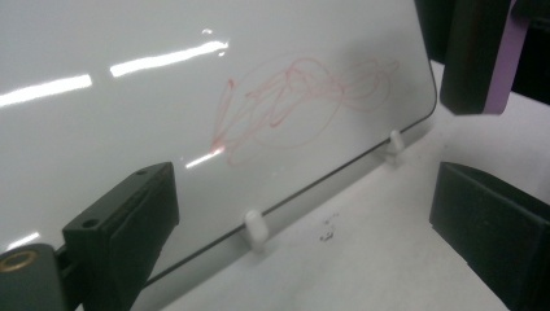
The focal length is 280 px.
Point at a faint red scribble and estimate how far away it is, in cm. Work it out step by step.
Location: (279, 106)
Edges: (292, 61), (314, 137)
Span in pixels = √((314 - 292)² + (137 - 61)²) = 79 px
True span ≈ 6.1 cm
Distance = focal length × true span / span in pixels = 280 × 6.1 / 79 = 21.6 cm
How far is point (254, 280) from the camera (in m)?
0.189
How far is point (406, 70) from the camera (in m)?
0.296
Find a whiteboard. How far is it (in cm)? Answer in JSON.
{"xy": [251, 91], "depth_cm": 19.6}
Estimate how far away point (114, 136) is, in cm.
15.0
